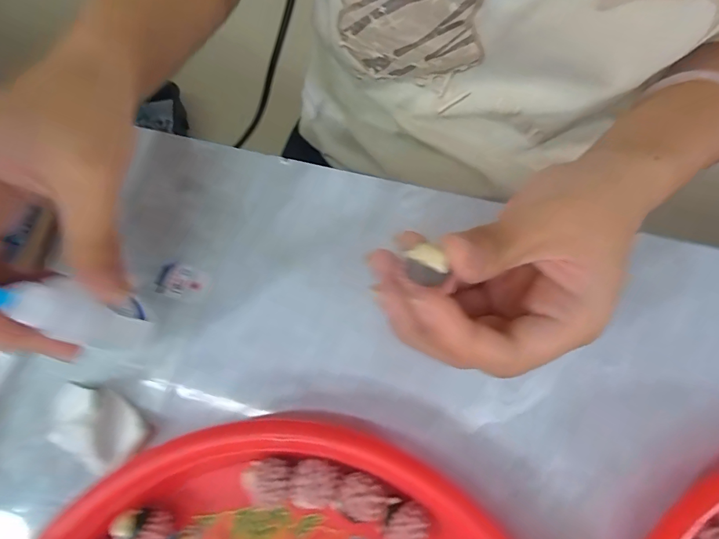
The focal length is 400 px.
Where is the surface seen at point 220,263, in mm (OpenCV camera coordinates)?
(-75, -3, 215)

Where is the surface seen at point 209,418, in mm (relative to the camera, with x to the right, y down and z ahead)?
(-72, 72, 192)

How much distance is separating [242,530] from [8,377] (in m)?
0.140

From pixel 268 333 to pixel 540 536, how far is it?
153 millimetres

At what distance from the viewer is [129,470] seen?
0.541 feet

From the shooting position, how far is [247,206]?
223 millimetres

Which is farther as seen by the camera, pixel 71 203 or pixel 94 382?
pixel 94 382

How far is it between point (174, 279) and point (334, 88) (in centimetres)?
22.8

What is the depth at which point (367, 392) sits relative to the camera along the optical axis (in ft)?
0.635

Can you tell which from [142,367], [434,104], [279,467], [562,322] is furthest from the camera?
[434,104]

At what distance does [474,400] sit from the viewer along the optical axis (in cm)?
19.0

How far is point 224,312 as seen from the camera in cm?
20.8

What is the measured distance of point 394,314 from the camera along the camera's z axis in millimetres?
139

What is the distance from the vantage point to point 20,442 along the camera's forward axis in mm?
193

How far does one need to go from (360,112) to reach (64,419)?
29.6 centimetres

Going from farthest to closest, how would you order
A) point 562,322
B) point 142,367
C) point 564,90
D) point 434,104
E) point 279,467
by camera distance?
1. point 434,104
2. point 564,90
3. point 142,367
4. point 279,467
5. point 562,322

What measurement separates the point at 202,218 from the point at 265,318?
2.67 inches

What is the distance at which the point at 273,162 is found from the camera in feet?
0.755

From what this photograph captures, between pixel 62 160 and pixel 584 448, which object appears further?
pixel 584 448

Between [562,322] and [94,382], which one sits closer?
[562,322]

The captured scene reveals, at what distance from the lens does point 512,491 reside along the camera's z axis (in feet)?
0.588

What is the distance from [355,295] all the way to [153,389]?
0.360 ft

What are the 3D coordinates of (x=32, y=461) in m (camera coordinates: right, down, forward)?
(-0.157, 0.092, 0.192)
